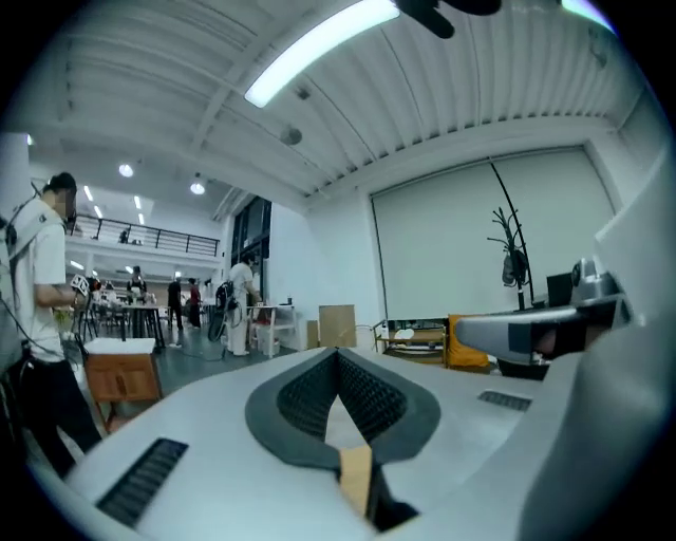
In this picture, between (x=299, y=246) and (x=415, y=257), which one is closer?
(x=415, y=257)

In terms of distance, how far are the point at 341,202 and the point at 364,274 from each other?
1.198 m

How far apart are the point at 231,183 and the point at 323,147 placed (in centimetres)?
128.2

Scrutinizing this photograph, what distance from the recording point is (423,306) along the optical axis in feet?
5.765

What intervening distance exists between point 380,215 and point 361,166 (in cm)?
77.3

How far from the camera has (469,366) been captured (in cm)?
102.6

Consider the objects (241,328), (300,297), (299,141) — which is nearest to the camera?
(299,141)

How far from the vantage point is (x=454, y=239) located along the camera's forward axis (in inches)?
63.18

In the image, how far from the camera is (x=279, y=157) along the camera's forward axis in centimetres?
176.6

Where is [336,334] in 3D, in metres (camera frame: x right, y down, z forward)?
(-0.008, 0.900, 2.151)

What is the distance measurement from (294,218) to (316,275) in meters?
1.328

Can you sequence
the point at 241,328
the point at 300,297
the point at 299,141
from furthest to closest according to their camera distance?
the point at 300,297, the point at 241,328, the point at 299,141

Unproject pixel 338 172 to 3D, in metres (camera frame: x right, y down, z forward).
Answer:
(0.024, -1.481, 2.205)

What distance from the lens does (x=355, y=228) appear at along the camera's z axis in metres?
2.196

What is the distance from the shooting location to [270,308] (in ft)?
6.725

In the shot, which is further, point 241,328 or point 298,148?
point 241,328

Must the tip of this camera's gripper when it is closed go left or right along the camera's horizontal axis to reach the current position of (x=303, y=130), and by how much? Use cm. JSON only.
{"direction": "left", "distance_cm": 37.5}

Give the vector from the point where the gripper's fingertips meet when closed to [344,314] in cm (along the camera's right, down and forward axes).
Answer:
(10.0, 54.9, 202.6)

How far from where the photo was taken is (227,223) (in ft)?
14.786

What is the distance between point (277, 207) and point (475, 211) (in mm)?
3712

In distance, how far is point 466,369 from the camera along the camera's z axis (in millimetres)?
1000

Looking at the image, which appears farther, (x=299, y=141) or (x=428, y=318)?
(x=428, y=318)

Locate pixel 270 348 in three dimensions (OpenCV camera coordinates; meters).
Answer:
(-0.916, 1.083, 2.004)

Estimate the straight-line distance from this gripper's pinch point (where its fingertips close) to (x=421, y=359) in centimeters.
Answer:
162.3

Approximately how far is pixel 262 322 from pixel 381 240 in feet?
7.574

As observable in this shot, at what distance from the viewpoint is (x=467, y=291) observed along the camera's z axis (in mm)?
1476

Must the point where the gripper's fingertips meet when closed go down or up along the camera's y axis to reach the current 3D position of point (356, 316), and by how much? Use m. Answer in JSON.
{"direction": "down", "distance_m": 0.554}
